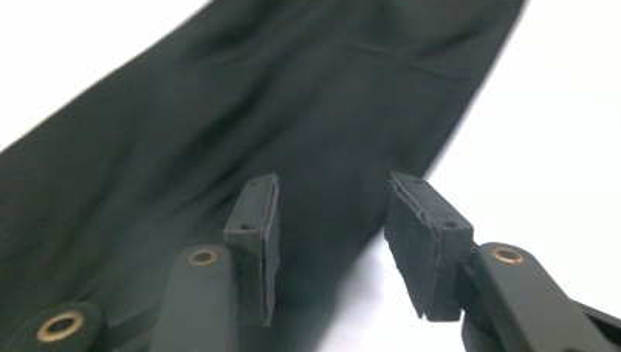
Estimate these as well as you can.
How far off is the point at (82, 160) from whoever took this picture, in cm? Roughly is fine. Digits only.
15

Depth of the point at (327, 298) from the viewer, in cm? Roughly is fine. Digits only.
12

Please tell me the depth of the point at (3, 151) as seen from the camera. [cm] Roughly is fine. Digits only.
16

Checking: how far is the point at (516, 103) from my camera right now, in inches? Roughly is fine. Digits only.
7

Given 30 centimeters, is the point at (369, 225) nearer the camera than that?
Yes

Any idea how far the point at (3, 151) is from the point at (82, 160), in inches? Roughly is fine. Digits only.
2

